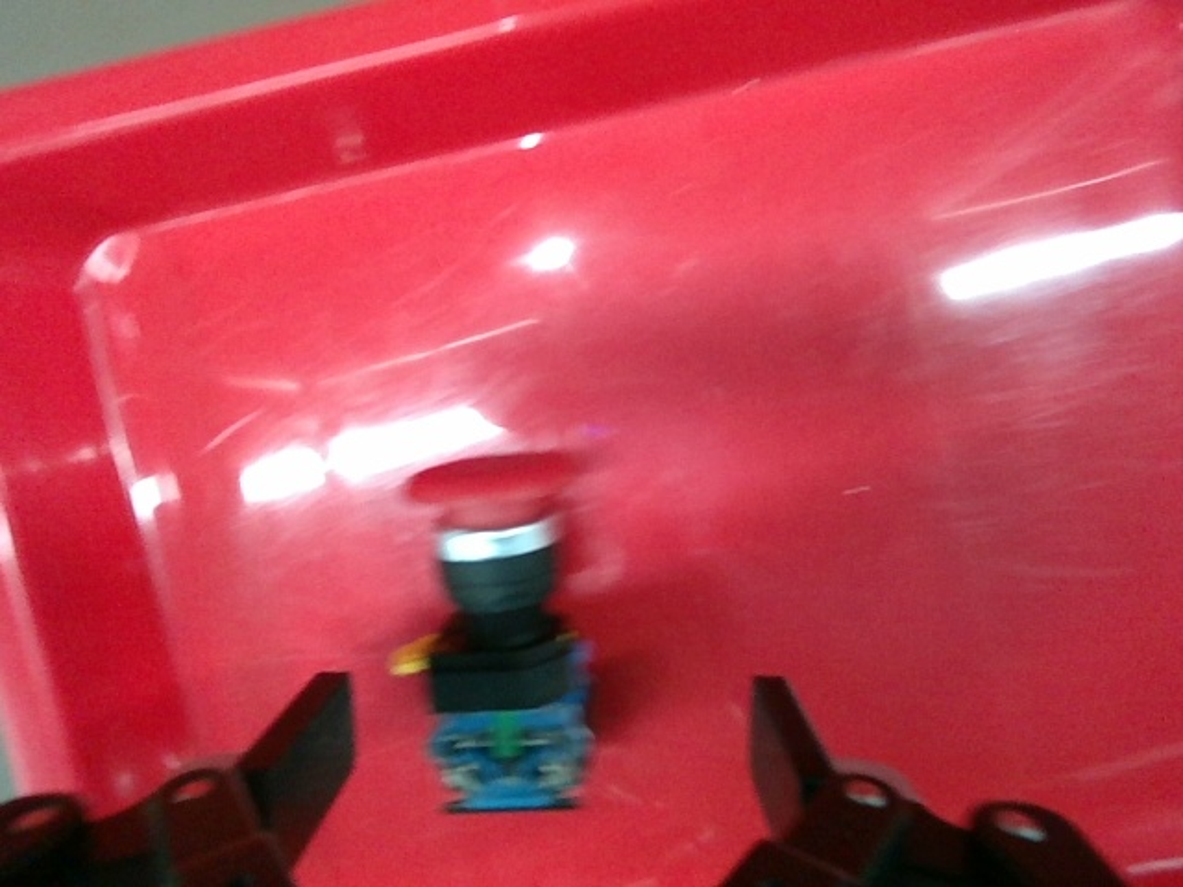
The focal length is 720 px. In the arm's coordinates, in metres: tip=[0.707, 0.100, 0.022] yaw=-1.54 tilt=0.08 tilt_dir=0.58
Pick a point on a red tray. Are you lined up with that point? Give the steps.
Red tray: at (925, 461)
Going straight down, the gripper lands at: (552, 722)
Gap right in the image ≈ 0.094 m
Gap up in the image ≈ 0.057 m
Image right, in the arm's axes = (cos(yaw), sin(yaw)) = (cos(-1.54), sin(-1.54)) = (0.031, -1.000)
Image up, in the arm's axes = (-sin(yaw), cos(yaw)) = (1.000, 0.031)
Move = gap right × image right + gap up × image up = 0.094 × (0.031, -1.000) + 0.057 × (1.000, 0.031) = (0.060, -0.092) m
Target = tip + move = (0.707, 0.100) + (0.060, -0.092) = (0.767, 0.008) m
Length of the move = √(0.060² + (-0.092)²) = 0.110 m
Lined up (within 0.02 m)? 0.110 ≥ 0.02, so no
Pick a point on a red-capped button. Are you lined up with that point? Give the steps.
Red-capped button: at (501, 629)
Going straight down, the gripper lands at: (552, 722)
Gap right in the image ≈ -0.010 m
Gap up in the image ≈ 0.022 m
Image right, in the arm's axes = (cos(yaw), sin(yaw)) = (cos(-1.54), sin(-1.54)) = (0.031, -1.000)
Image up, in the arm's axes = (-sin(yaw), cos(yaw)) = (1.000, 0.031)
Move = gap right × image right + gap up × image up = -0.010 × (0.031, -1.000) + 0.022 × (1.000, 0.031) = (0.022, 0.011) m
Target = tip + move = (0.707, 0.100) + (0.022, 0.011) = (0.729, 0.111) m
Length of the move = √(0.022² + 0.011²) = 0.025 m
Lined up (within 0.02 m)? 0.025 ≥ 0.02, so no
